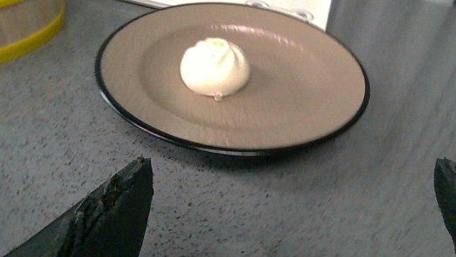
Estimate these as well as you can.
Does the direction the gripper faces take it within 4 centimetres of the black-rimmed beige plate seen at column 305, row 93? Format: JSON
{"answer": false}
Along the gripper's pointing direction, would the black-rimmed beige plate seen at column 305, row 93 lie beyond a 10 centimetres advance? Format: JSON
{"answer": true}
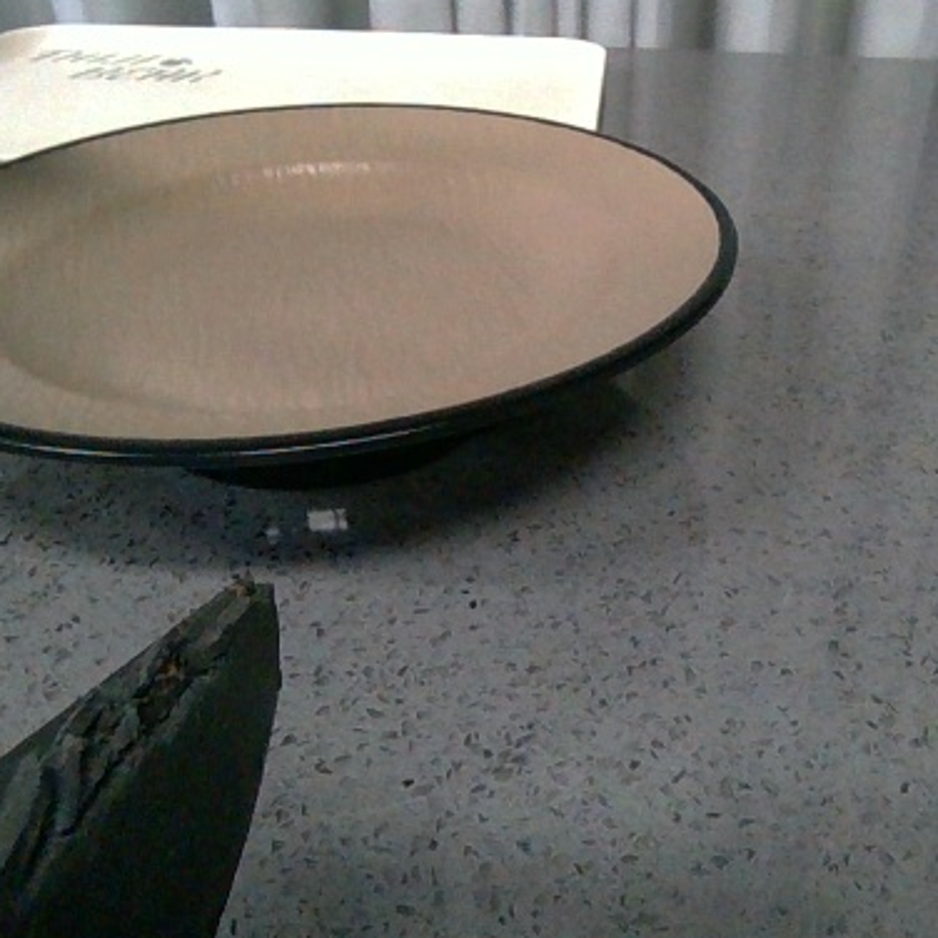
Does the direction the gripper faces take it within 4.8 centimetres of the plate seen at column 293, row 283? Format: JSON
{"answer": false}
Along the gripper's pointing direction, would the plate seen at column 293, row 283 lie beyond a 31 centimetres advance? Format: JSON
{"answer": false}
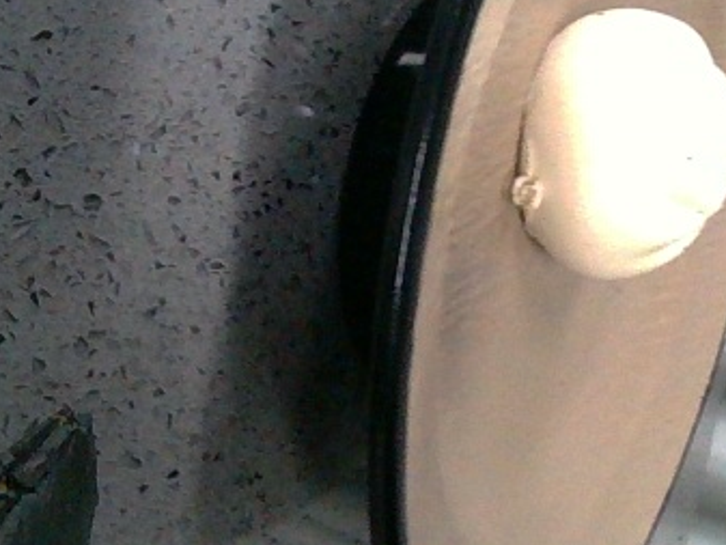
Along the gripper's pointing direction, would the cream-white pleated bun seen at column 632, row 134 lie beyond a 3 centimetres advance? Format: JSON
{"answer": true}
